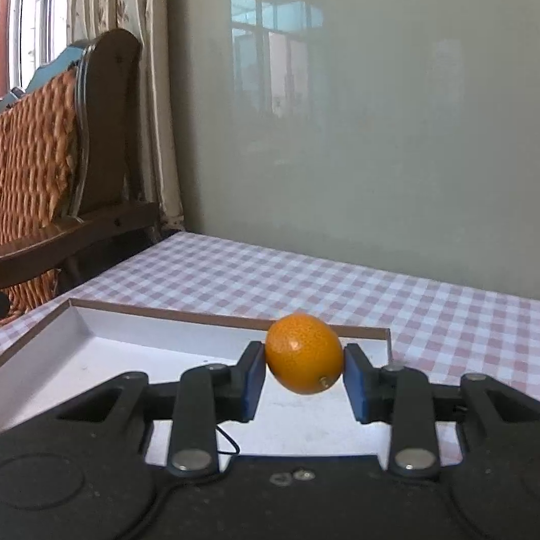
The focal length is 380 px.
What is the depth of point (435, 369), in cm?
31.6
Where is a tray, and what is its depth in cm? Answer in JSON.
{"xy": [58, 348], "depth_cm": 32.2}
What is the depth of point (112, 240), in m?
0.596
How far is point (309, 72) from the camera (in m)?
0.501
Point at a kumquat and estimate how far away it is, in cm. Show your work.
Pixel: (304, 354)
Endpoints: (270, 370), (338, 337)
Size in the image = sqrt((338 - 270)**2 + (370 - 337)**2) = 76 px
Physical size ~ 2.7 cm
Depth = focal length * physical size / size in the image = 380 * 2.7 / 76 = 13.5 cm
